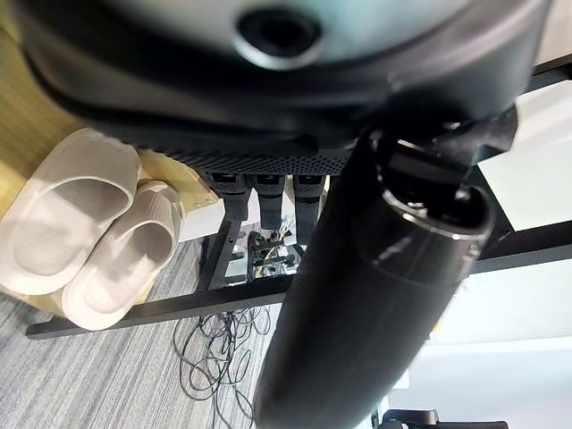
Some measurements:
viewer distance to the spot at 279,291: 12.2 inches.
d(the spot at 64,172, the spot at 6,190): 2.5 inches.
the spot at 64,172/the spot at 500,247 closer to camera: The spot at 500,247.
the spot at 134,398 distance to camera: 24.8 inches.
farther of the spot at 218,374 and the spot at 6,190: The spot at 218,374.
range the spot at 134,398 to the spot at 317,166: 31.1 inches.
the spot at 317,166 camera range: 3.4 inches.
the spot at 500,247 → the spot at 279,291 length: 8.7 inches.
